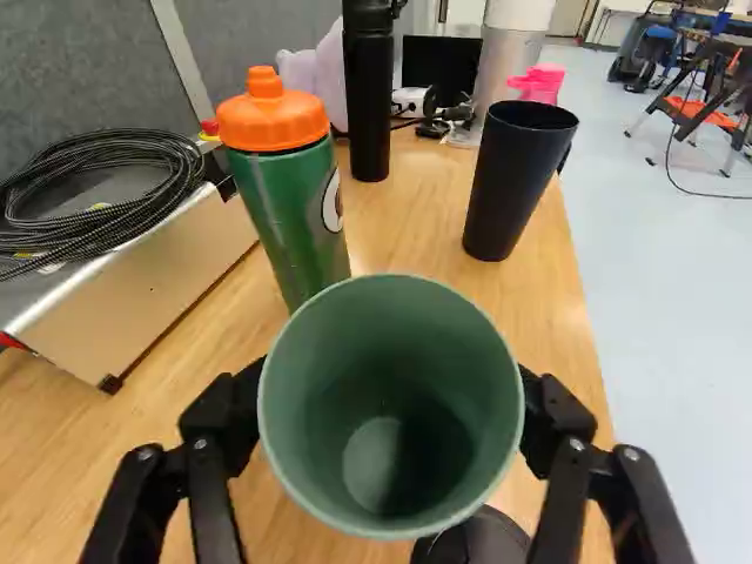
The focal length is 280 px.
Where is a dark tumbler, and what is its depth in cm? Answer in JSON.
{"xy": [516, 176], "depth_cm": 28.0}
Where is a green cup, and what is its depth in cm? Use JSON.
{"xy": [387, 340], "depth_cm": 15.6}
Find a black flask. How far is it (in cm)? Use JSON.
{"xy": [367, 99], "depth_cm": 41.5}
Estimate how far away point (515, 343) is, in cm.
29.3
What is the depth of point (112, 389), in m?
0.248
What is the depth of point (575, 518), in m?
0.084
